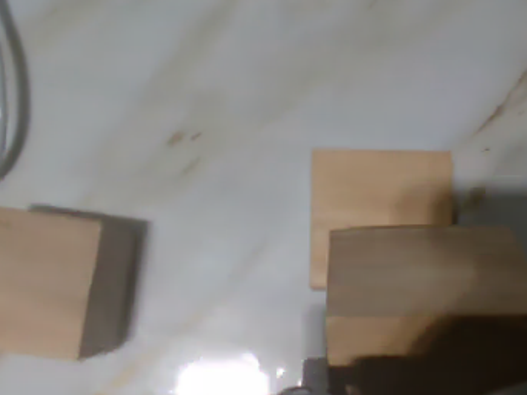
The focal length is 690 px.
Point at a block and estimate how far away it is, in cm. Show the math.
Position in the image: (378, 188)
Edges: (312, 219), (452, 219)
Span in the image = 452 - 312 = 140 px
Real span ≈ 5.9 cm
Distance from the camera = focal length × real span / span in the image = 690 × 5.9 / 140 = 29.1 cm
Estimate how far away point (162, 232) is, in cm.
35.2
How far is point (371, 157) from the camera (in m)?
0.30
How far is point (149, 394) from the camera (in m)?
0.34
